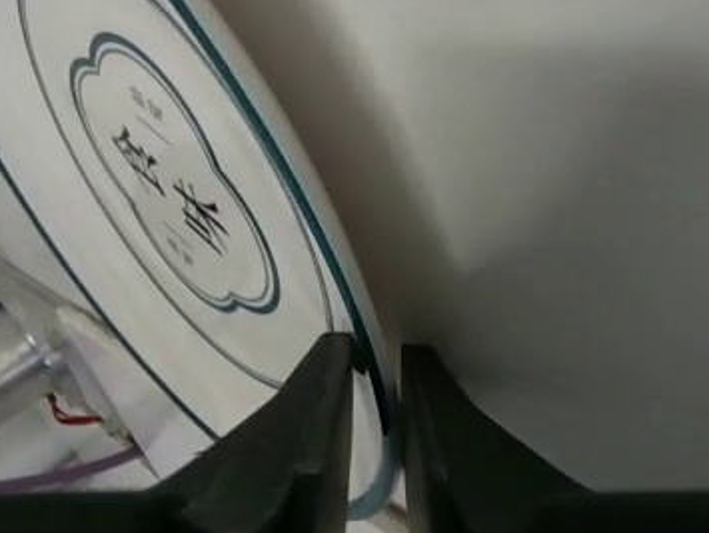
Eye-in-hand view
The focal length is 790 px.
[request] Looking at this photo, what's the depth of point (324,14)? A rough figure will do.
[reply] 0.11 m
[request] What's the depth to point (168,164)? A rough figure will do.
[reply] 0.18 m
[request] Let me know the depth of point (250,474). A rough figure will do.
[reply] 0.09 m
